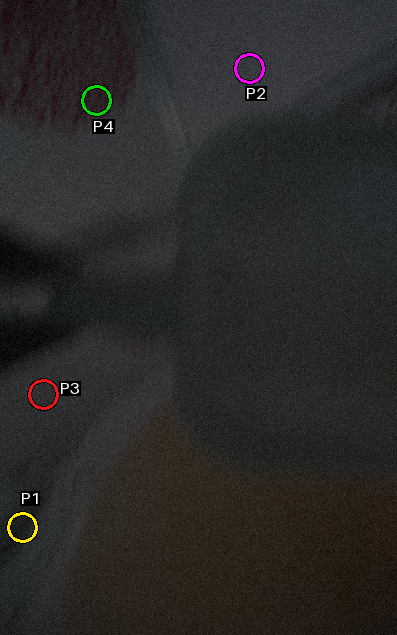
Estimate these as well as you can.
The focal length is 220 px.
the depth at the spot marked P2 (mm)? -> Somewhere near 347mm.
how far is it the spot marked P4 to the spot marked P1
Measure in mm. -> roughly 743mm
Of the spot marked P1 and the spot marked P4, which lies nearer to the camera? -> The spot marked P1 is closest.
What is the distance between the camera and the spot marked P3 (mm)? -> 457mm.
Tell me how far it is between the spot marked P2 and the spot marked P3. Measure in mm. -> Approximately 677mm.
